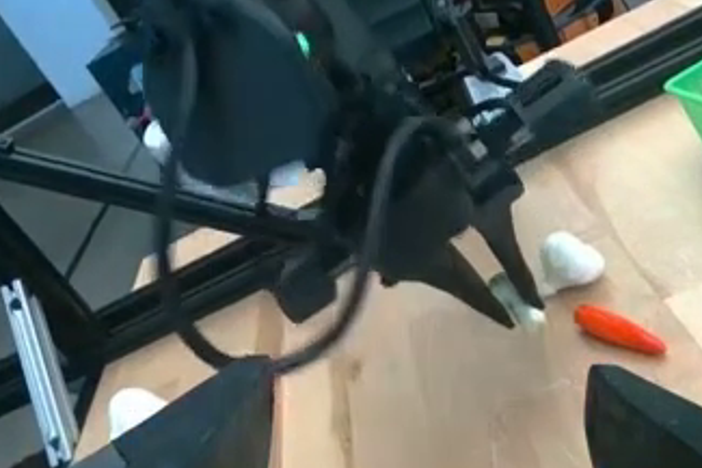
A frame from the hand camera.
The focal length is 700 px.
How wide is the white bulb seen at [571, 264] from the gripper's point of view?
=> Looks like 34 millimetres.
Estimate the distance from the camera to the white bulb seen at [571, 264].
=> The depth is 399 millimetres.
